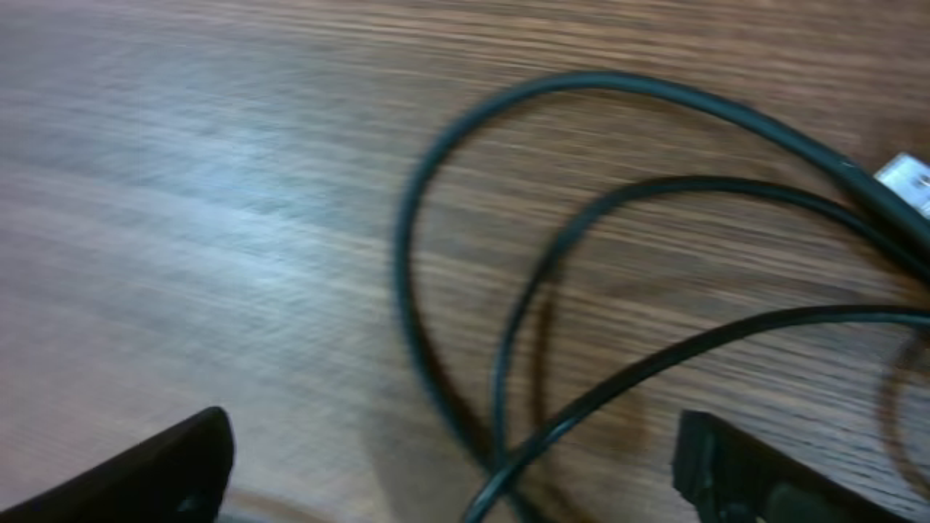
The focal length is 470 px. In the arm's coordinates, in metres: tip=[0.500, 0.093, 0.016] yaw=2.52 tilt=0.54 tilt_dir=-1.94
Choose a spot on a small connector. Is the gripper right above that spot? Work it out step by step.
Small connector: pixel (903, 175)
Where the gripper would land: (474, 408)
Gap right in the picture ≈ 0.097 m
Gap up in the picture ≈ 0.055 m
Picture right, in the arm's axes = (cos(yaw), sin(yaw)) = (cos(2.52), sin(2.52)) = (-0.813, 0.582)
Picture up, in the arm's axes = (-sin(yaw), cos(yaw)) = (-0.582, -0.813)
Move = gap right × picture right + gap up × picture up = 0.097 × (-0.813, 0.582) + 0.055 × (-0.582, -0.813) = (-0.111, 0.012) m
Goal = tip + move = (0.500, 0.093) + (-0.111, 0.012) = (0.389, 0.105) m
Length of the move = √((-0.111)² + 0.012²) = 0.112 m
Lined up (within 0.02 m)? 0.112 ≥ 0.02, so no
